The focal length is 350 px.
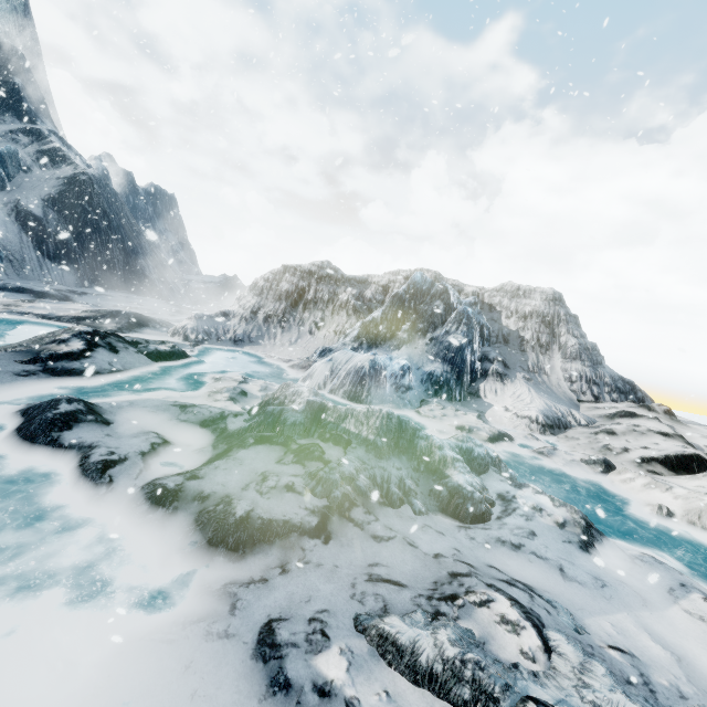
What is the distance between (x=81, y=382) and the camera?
8.59m

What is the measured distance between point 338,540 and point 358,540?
26 cm

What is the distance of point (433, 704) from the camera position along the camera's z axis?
2.65 metres

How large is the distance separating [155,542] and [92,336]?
870cm

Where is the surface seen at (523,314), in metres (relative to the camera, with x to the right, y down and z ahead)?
(8.45, -1.96, 17.62)

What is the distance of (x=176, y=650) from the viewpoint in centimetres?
293

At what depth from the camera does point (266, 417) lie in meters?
6.54

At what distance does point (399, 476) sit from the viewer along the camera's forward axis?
5824 mm

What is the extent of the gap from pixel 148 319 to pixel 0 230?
61.4 ft

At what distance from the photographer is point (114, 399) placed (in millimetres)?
7992

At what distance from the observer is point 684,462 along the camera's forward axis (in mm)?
8742

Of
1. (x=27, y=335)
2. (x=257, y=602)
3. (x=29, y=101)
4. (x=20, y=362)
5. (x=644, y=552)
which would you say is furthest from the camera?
(x=29, y=101)

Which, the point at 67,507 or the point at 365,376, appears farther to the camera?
the point at 365,376

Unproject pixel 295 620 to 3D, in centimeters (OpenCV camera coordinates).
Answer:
(-52, 239, 316)

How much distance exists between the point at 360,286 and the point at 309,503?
17.6 meters

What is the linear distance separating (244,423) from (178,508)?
9.15ft

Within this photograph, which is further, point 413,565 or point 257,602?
point 413,565

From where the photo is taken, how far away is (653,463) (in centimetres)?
891

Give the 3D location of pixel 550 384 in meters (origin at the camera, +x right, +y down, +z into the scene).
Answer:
(8.45, 1.35, 15.16)

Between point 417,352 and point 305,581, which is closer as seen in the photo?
point 305,581

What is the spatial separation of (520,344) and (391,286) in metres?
8.23

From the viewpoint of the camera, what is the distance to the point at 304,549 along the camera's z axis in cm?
408

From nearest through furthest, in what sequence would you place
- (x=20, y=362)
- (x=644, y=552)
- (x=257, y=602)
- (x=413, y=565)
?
(x=257, y=602), (x=413, y=565), (x=644, y=552), (x=20, y=362)
